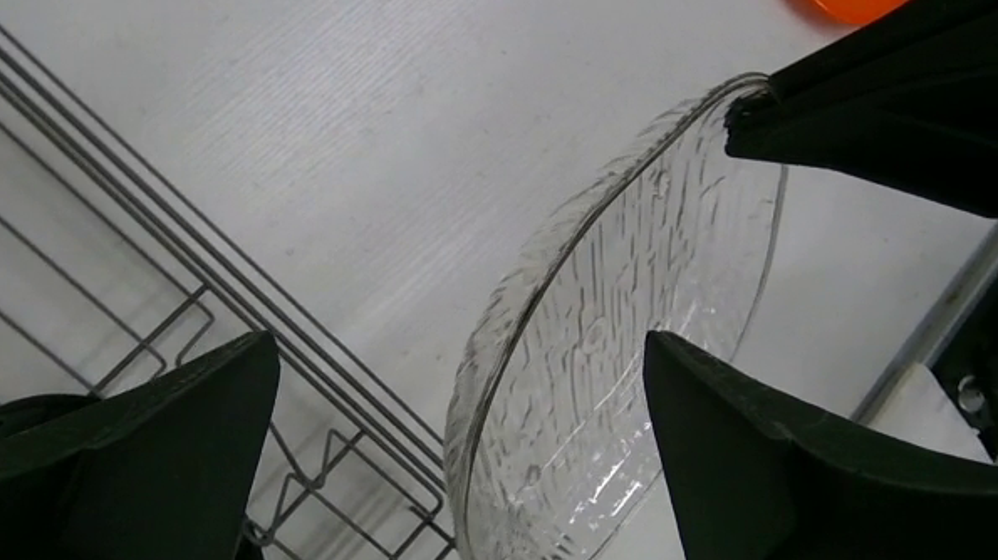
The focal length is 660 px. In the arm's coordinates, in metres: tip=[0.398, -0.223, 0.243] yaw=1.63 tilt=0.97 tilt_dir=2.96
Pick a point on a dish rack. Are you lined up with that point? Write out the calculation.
Dish rack: at (86, 277)
Going straight down, the gripper lands at: (340, 321)
Offset right in the image: about -0.124 m
Offset up in the image: about 0.023 m
Image right, in the arm's axes = (cos(yaw), sin(yaw)) = (cos(1.63), sin(1.63)) = (-0.059, 0.998)
Image up, in the arm's axes = (-sin(yaw), cos(yaw)) = (-0.998, -0.059)
Move = offset right * image right + offset up * image up = -0.124 * (-0.059, 0.998) + 0.023 * (-0.998, -0.059) = (-0.016, -0.125) m
Target = tip + move = (0.398, -0.223) + (-0.016, -0.125) = (0.382, -0.348) m
Distance to move = sqrt((-0.016)^2 + (-0.125)^2) = 0.126 m
Lined up (within 0.02 m)? 0.126 >= 0.02, so no
